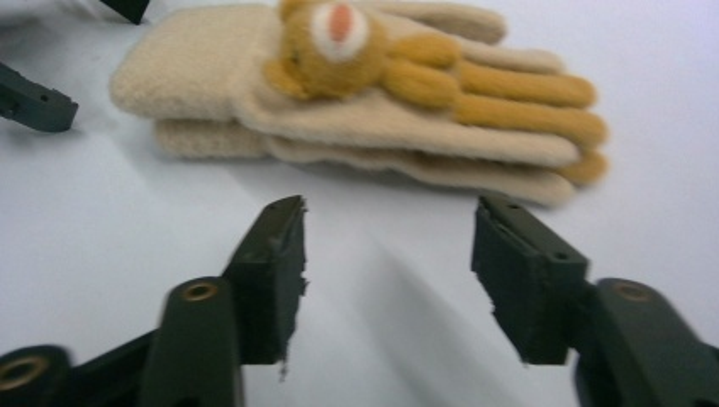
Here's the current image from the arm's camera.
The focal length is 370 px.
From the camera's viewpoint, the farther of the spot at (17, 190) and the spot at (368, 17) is the spot at (17, 190).
